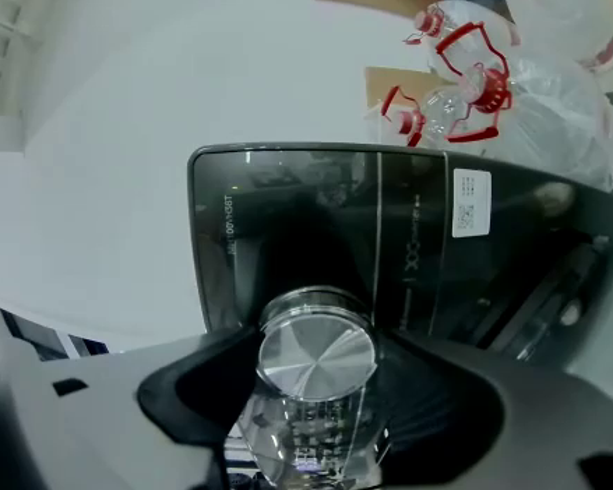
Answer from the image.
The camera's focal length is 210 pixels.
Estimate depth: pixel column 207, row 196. Approx. 3.6 in
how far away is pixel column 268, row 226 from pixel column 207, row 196 Approx. 1.3 in
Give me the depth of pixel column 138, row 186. Approx. 29.2 in
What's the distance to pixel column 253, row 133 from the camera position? Approx. 29.0 in
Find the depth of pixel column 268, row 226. Approx. 3.8 in
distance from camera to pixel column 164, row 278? Approx. 35.0 in
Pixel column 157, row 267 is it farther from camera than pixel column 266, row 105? Yep
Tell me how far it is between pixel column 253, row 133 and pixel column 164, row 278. Approx. 30.3 in
